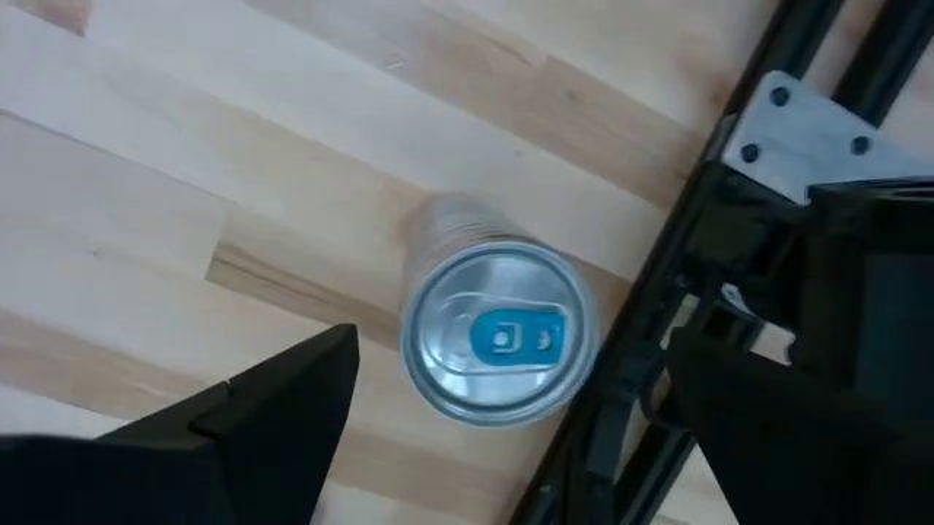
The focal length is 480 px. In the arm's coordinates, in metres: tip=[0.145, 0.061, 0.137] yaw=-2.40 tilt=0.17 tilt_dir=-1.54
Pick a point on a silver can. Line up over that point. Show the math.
Silver can: pixel (501, 330)
Spot straight below the gripper: (510, 327)
Offset right in the image ≈ -0.002 m
Offset up in the image ≈ -0.001 m
Image right, in the arm's axes = (cos(yaw), sin(yaw)) = (cos(-2.40), sin(-2.40)) = (-0.737, -0.675)
Image up, in the arm's axes = (-sin(yaw), cos(yaw)) = (0.675, -0.737)
Move = offset right × image right + offset up × image up = -0.002 × (-0.737, -0.675) + (-0.001) × (0.675, -0.737) = (0.001, 0.002) m
Target = tip + move = (0.145, 0.061) + (0.001, 0.002) = (0.146, 0.063) m
Distance to move = √(0.001² + 0.002²) = 0.002 m
Lined up before the move (within 0.02 m)? 0.002 < 0.02, so yes
